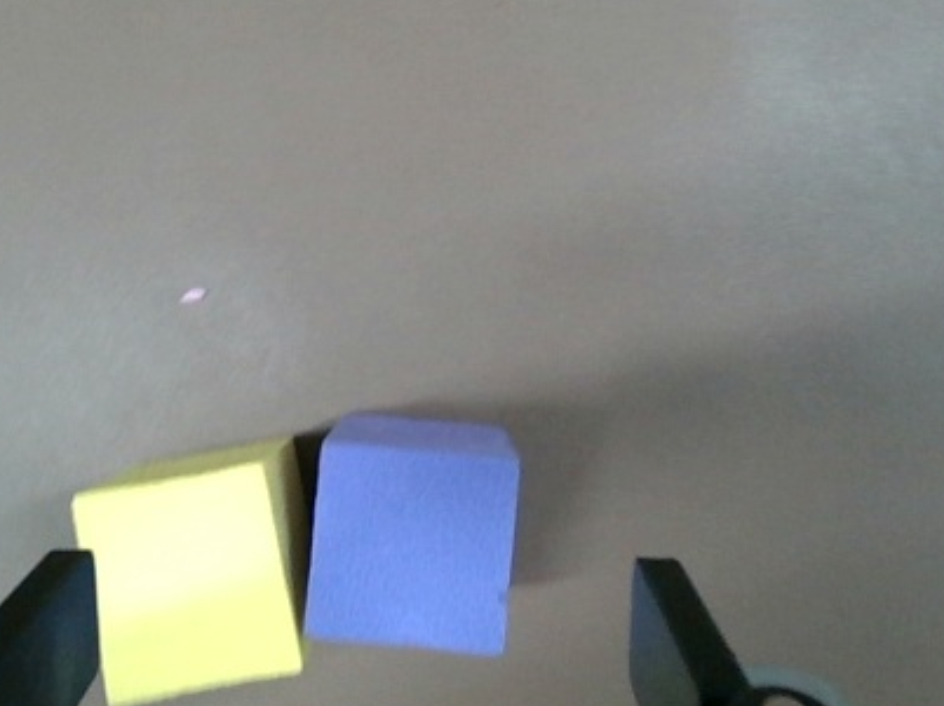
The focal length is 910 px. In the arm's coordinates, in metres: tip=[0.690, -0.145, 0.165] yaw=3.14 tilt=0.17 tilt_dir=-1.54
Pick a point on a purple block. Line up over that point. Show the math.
Purple block: at (419, 496)
Where the gripper would land: (391, 498)
Gap right in the picture: about 0.009 m
Gap up in the picture: about 0.000 m
Picture right, in the arm's axes = (cos(yaw), sin(yaw)) = (cos(3.14), sin(3.14)) = (-1.000, 0.002)
Picture up, in the arm's axes = (-sin(yaw), cos(yaw)) = (-0.002, -1.000)
Move = gap right * picture right + gap up * picture up = 0.009 * (-1.000, 0.002) + 0.000 * (-0.002, -1.000) = (-0.009, 0.000) m
New position = tip + move = (0.690, -0.145) + (-0.009, 0.000) = (0.681, -0.145) m
Length of the move = sqrt((-0.009)^2 + 0.000^2) = 0.009 m
Lined up before moving (within 0.02 m)? 0.009 < 0.02, so yes
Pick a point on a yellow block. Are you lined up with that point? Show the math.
Yellow block: at (193, 538)
Where the gripper would land: (391, 498)
Gap right in the picture: about -0.059 m
Gap up in the picture: about -0.011 m
Picture right, in the arm's axes = (cos(yaw), sin(yaw)) = (cos(3.14), sin(3.14)) = (-1.000, 0.002)
Picture up, in the arm's axes = (-sin(yaw), cos(yaw)) = (-0.002, -1.000)
Move = gap right * picture right + gap up * picture up = -0.059 * (-1.000, 0.002) + (-0.011) * (-0.002, -1.000) = (0.059, 0.011) m
New position = tip + move = (0.690, -0.145) + (0.059, 0.011) = (0.749, -0.134) m
Length of the move = sqrt(0.059^2 + 0.011^2) = 0.060 m
Lined up (within 0.02 m)? 0.060 >= 0.02, so no
